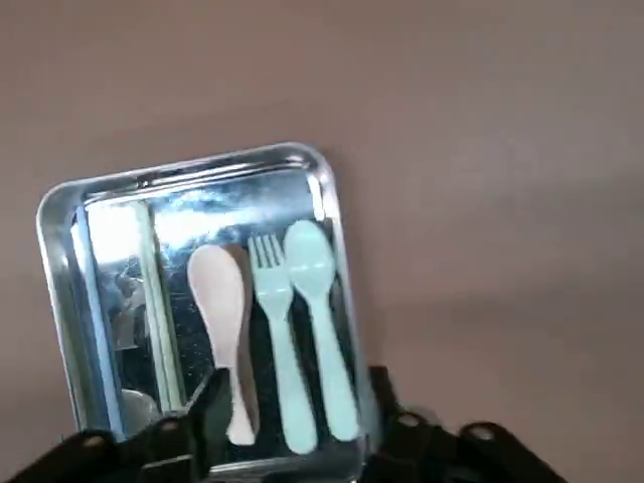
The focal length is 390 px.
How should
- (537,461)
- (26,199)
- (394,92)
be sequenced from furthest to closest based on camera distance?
(26,199) > (394,92) > (537,461)

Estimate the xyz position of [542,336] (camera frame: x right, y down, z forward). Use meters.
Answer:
(0.154, 0.066, 0.271)

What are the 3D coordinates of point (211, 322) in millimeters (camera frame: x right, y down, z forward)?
(-76, 54, 265)

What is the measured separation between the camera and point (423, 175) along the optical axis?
27.0cm

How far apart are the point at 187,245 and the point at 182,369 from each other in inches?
3.64

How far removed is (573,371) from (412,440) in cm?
23.8

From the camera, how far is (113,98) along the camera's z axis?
27.9 cm

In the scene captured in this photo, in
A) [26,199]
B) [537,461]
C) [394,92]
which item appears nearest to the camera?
[537,461]

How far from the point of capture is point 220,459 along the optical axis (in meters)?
0.287

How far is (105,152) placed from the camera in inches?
11.10

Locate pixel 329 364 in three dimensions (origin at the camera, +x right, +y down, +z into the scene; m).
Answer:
(0.004, 0.085, 0.272)

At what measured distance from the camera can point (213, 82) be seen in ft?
0.899

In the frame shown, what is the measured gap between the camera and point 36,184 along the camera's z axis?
286 millimetres

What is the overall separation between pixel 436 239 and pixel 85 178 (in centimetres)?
25.8

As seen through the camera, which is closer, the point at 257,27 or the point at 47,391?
the point at 257,27

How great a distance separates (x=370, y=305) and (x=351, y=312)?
0.086ft

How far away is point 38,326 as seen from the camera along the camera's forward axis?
29.3 cm

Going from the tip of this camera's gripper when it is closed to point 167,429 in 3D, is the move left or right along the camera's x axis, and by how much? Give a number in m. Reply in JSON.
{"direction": "left", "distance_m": 0.033}

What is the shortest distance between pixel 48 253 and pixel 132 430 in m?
0.143

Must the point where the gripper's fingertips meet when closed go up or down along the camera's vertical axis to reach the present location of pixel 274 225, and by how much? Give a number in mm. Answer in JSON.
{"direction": "up", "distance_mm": 67}

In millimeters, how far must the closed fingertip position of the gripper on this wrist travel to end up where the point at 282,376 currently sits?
126

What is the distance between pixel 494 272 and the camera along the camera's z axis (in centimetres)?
27.1

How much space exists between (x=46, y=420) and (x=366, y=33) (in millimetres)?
371

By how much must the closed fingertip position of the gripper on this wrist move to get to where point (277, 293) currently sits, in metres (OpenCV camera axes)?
(-0.024, -0.020, 0.116)

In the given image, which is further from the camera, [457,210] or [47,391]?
[47,391]

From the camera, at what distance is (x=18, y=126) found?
28.5 cm
